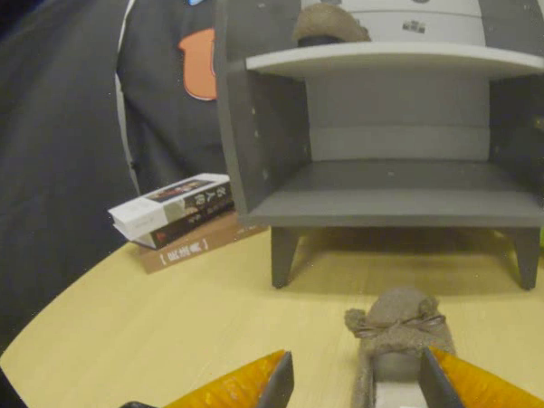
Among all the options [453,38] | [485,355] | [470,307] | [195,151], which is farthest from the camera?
[195,151]

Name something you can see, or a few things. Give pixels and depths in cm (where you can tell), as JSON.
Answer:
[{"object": "black cloth booth wall", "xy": [34, 137]}, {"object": "pale wood-grain tabletop", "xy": [170, 336], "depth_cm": 31.8}, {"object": "brown slipper", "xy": [396, 404]}, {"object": "shoe cabinet", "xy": [396, 92], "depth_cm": 49.2}]

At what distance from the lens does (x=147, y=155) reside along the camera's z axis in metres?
0.973

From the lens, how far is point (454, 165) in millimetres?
460

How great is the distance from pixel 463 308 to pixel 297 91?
48.4 centimetres

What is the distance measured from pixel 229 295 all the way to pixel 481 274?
346 millimetres

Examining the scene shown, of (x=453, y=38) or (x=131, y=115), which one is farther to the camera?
(x=131, y=115)

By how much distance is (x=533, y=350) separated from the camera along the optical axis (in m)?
0.158

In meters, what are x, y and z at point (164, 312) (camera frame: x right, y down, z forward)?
(-0.164, 0.166, 0.370)

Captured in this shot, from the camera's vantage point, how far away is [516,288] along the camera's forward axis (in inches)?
9.86

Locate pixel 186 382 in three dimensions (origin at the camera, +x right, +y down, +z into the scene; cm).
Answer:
(-10.6, 20.2, 24.0)

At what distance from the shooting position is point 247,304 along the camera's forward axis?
35.6 centimetres

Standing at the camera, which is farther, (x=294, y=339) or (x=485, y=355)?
(x=294, y=339)

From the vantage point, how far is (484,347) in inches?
7.48

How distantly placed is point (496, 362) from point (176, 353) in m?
0.346

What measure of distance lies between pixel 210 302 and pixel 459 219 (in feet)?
1.104

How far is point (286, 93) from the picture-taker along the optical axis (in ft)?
1.514

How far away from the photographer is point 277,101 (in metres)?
0.429
